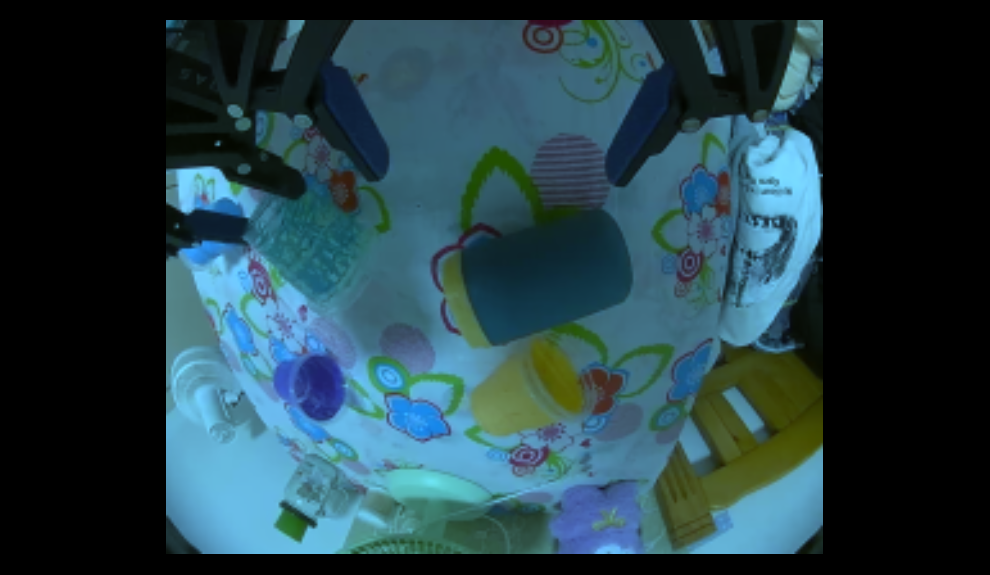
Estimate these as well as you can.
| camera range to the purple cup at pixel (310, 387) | 248 mm |
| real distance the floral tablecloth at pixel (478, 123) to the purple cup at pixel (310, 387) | 310 mm |
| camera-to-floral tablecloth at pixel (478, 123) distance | 169 mm |
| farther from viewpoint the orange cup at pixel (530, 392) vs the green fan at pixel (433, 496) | The green fan |
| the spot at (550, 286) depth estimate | 152 mm |
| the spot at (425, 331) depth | 234 mm |
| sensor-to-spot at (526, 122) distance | 166 mm |
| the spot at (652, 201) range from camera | 179 mm |
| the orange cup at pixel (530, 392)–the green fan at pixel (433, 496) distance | 319 mm |
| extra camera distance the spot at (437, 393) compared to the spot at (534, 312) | 104 mm |
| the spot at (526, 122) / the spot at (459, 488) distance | 439 mm |
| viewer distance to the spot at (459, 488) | 323 mm |
